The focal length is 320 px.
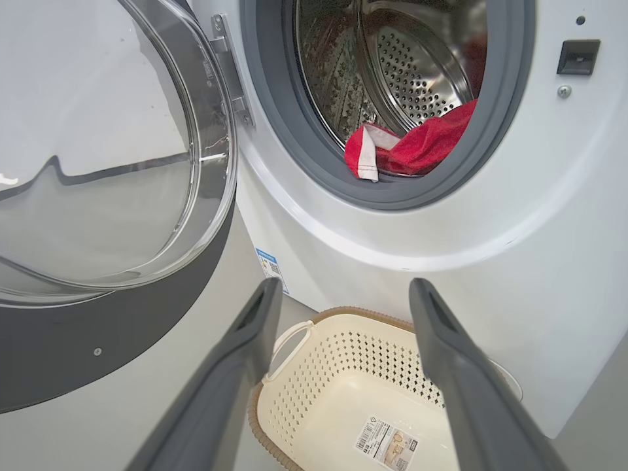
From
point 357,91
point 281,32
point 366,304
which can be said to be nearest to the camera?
point 281,32

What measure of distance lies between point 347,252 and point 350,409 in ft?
0.80

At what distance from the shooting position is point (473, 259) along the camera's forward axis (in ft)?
1.06

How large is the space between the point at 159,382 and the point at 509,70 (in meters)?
0.69

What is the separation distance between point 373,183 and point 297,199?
0.455 feet

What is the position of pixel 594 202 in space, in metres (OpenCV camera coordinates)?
(0.207, -0.024, 0.218)

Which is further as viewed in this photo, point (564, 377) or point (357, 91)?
point (357, 91)

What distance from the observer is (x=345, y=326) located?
504 mm

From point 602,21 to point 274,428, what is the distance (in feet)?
1.71

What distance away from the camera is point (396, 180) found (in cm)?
41.4

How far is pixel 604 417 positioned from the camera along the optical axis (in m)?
0.40

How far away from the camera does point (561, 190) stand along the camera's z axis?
0.773 ft

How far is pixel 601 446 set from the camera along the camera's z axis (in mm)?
373

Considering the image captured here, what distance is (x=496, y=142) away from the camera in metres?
0.27

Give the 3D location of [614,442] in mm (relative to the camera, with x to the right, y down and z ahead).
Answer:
(388, 269, 373)

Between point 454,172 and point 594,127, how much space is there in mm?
114

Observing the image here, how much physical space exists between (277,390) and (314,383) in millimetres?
85

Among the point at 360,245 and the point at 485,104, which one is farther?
the point at 360,245

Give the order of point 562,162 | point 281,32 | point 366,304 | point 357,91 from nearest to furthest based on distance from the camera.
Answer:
point 562,162 < point 281,32 < point 366,304 < point 357,91

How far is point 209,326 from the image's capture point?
2.281 feet

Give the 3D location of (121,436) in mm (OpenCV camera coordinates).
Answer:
(-302, 315, 511)

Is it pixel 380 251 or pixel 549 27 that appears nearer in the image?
pixel 549 27

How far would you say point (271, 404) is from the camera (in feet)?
1.42
